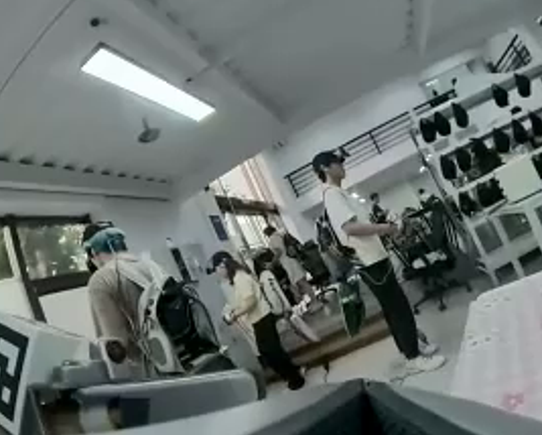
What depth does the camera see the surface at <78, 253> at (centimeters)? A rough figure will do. About 324 cm.
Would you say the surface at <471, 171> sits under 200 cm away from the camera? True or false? False
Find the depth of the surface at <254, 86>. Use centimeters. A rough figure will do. 315 cm, roughly.
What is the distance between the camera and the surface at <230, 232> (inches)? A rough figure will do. I'd estimate 210 in.
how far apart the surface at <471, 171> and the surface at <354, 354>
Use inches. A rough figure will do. Just about 86 in.
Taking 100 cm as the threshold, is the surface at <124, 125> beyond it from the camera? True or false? True
